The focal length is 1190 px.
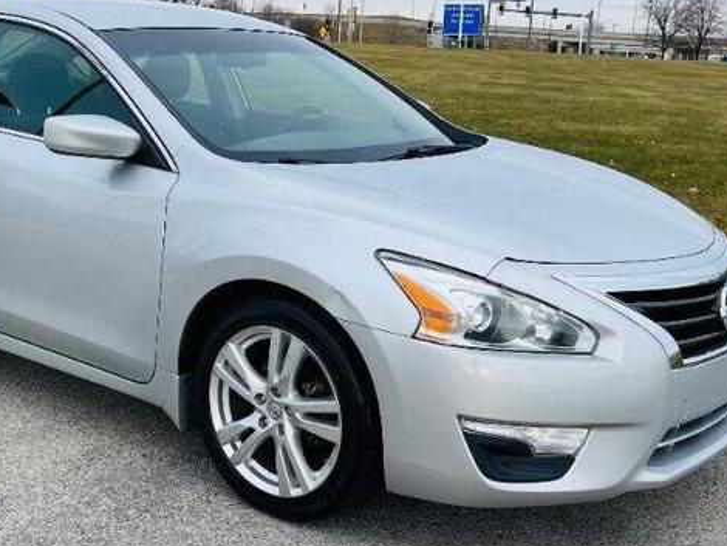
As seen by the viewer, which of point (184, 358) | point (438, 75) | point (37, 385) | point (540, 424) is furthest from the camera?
point (438, 75)

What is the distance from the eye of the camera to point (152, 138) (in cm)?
390

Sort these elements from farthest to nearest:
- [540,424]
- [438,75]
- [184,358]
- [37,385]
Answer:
[438,75] → [37,385] → [184,358] → [540,424]

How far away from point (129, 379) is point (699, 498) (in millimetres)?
1936

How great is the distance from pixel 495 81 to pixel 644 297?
117 ft

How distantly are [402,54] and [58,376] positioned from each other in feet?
188

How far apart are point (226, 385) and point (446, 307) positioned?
2.71ft

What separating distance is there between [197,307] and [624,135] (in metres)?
16.2

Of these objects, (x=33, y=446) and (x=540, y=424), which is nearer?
(x=540, y=424)

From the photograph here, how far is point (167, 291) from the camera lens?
3732mm

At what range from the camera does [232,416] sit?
3694 millimetres

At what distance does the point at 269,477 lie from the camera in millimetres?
3634

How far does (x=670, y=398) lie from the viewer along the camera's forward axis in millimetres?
3322

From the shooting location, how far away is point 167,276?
3728 mm

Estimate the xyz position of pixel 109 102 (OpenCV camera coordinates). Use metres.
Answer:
(-0.88, -0.59, 4.06)

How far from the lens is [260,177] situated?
369 cm

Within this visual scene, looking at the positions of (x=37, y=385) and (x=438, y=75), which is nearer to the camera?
(x=37, y=385)

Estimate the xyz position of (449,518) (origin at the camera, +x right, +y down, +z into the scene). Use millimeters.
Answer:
(265, 767, 3743)

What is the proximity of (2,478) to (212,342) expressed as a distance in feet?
2.87

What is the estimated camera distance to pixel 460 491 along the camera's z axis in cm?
328

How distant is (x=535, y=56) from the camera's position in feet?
241

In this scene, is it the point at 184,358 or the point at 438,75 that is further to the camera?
the point at 438,75

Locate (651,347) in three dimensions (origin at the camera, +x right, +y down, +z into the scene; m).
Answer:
(0.77, 0.20, 3.28)
